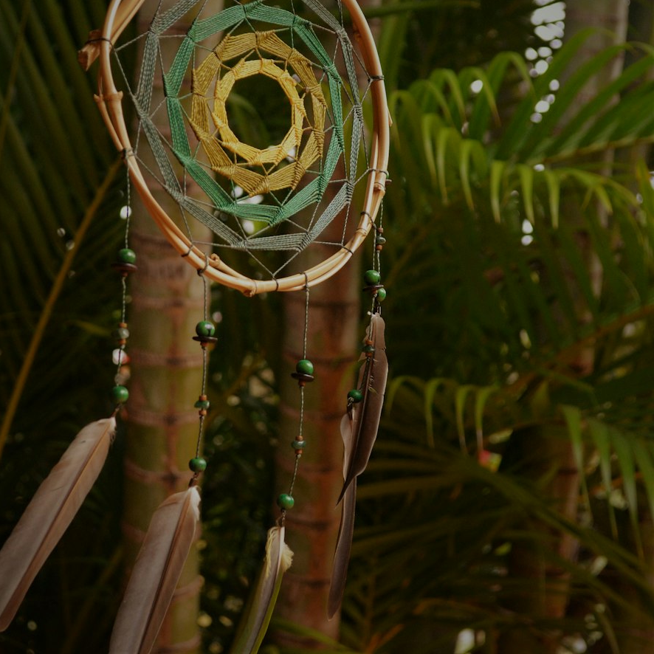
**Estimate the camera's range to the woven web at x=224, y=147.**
roughly 893 millimeters

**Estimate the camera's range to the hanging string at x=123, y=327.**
roughly 847 millimeters

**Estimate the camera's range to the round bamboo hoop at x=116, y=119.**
roughly 813 millimeters

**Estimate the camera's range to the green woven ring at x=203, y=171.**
roughly 886 millimeters

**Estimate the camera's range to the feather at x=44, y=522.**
roughly 835 millimeters

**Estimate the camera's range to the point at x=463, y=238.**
roughly 1291 millimeters

